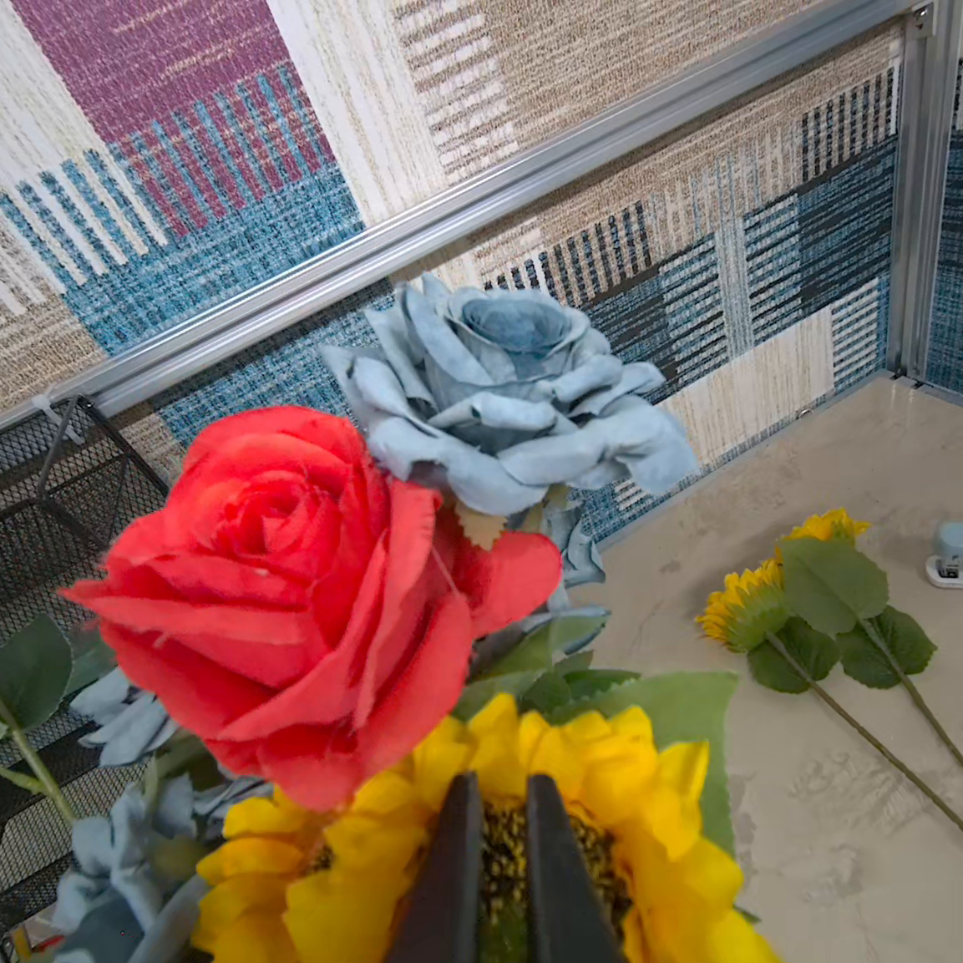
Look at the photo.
The sunflower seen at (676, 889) or the red rose seen at (297, 600): which is farther from the fingertips of the gripper?
The red rose
quick one: in the image, would the sunflower go down or up to get to the grey-blue rose seen at (492, 394)?
Up
The sunflower doesn't move. Which way, right or left, does the grey-blue rose seen at (492, 394) need to travel in the image to reach it?
Right
